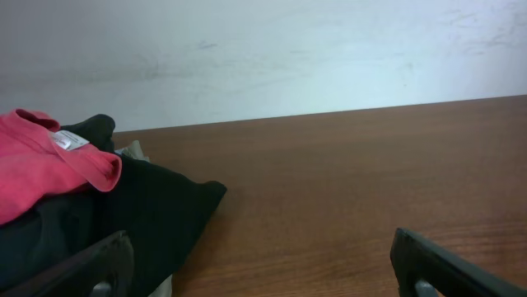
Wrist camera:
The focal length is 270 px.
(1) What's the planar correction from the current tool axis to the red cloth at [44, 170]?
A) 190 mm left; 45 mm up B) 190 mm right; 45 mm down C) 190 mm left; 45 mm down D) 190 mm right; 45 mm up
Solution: C
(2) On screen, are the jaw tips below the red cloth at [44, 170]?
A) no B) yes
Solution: B
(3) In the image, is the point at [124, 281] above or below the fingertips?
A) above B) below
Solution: B
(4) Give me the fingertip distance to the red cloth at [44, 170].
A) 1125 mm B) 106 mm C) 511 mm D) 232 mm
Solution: D
